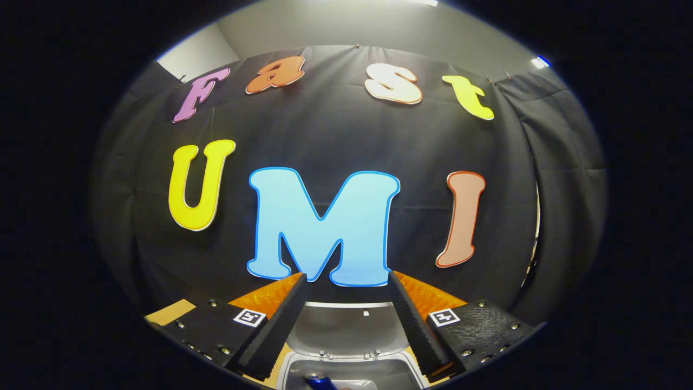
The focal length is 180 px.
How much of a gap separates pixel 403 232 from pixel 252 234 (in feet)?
1.137

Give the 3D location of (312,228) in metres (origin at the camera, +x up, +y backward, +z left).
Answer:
(-0.067, -0.345, 0.074)

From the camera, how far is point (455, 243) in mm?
382

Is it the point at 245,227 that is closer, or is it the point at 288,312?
the point at 288,312

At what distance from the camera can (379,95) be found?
398 mm

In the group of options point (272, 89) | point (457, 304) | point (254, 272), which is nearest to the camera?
point (457, 304)

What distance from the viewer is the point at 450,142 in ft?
1.279

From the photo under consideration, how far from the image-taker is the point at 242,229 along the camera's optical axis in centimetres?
34.8

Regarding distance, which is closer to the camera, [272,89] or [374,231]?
[374,231]

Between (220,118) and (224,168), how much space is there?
0.727 feet

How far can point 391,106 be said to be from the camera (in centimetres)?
39.4

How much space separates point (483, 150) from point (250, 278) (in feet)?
2.581

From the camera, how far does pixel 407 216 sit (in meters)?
0.366

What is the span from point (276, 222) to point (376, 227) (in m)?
0.214

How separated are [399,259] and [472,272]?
29.8 centimetres

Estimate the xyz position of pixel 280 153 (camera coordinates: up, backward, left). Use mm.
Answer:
(126, -369, 161)

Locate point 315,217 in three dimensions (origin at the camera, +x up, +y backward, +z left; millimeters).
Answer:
(-40, -348, 68)

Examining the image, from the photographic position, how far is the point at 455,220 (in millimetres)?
379

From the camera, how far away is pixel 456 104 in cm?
40.6

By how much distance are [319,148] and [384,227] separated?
24.5 cm

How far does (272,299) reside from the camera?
0.092 m

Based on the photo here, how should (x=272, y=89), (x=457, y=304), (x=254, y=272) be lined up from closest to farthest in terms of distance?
(x=457, y=304)
(x=254, y=272)
(x=272, y=89)

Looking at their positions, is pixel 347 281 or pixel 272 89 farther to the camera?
pixel 272 89
